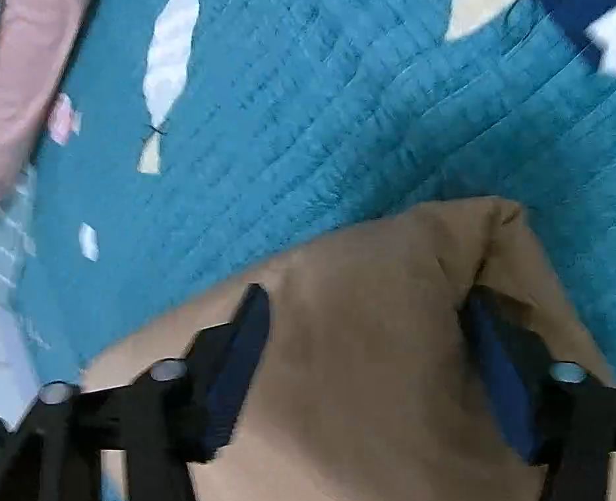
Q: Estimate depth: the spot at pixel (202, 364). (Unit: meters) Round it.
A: That's 0.09 meters.
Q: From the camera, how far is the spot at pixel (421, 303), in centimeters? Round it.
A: Roughly 12 centimeters.
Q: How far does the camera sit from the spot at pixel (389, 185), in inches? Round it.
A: Maybe 6 inches.
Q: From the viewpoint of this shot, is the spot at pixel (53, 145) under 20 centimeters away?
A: no
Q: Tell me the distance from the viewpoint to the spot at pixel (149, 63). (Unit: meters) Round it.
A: Depth: 0.27 meters.
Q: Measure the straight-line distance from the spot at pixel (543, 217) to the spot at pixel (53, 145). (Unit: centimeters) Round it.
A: About 55 centimeters, straight-line.
